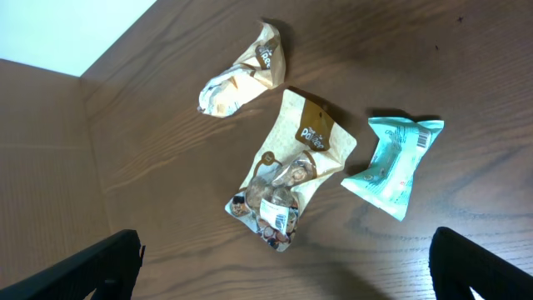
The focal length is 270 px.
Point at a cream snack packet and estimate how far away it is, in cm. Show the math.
Pixel: (308, 146)
Edges: (258, 233), (323, 111)
Span in the image = sqrt((323 - 258)**2 + (233 - 111)**2) = 138 px
Physical span ~ 20.4 cm
Distance = focal length * physical span / span in the image = 270 * 20.4 / 138 = 39.9 cm
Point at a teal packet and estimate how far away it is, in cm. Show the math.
Pixel: (381, 184)
Edges: (371, 202), (407, 119)
Span in the image = sqrt((407 - 371)**2 + (202 - 119)**2) = 90 px
Physical span ~ 11.1 cm
Distance = focal length * physical span / span in the image = 270 * 11.1 / 90 = 33.3 cm
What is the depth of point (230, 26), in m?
0.492
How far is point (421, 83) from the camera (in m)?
0.341
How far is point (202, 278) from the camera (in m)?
0.517
